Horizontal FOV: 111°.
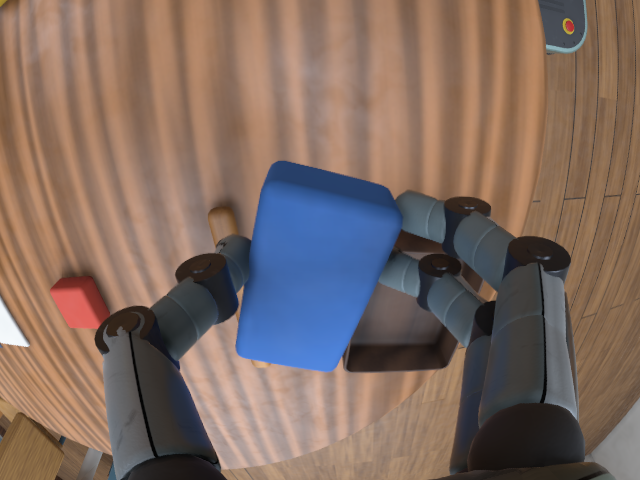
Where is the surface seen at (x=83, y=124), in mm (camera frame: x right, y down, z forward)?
(-221, -108, 239)

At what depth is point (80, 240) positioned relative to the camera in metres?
0.295

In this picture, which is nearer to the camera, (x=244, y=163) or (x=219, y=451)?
(x=244, y=163)

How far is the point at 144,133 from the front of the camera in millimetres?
249

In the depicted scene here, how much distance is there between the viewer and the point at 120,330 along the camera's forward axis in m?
0.075

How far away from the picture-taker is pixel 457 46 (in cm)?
22.2

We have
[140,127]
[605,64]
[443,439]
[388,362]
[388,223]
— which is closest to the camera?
[388,223]

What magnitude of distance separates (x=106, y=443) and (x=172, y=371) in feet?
2.490

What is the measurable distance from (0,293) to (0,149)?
243 mm

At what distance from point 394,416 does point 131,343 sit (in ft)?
6.596

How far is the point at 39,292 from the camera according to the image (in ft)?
1.076

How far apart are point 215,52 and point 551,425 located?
0.282 metres

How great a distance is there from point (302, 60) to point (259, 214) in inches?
7.03

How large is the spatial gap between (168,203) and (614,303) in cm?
230.5

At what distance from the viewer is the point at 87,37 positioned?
0.662 ft

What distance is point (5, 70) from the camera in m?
0.199

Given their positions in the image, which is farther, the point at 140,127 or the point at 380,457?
the point at 380,457

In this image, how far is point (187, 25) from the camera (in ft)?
0.687

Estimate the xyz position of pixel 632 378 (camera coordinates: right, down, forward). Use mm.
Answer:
(3050, 1352, 1967)

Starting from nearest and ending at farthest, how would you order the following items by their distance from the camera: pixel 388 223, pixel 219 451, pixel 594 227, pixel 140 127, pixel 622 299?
pixel 388 223 < pixel 140 127 < pixel 219 451 < pixel 594 227 < pixel 622 299

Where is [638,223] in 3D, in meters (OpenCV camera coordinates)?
(1.705, -0.088, 1.174)

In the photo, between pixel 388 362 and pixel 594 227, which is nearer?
pixel 388 362

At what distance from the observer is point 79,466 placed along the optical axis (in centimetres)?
247.7
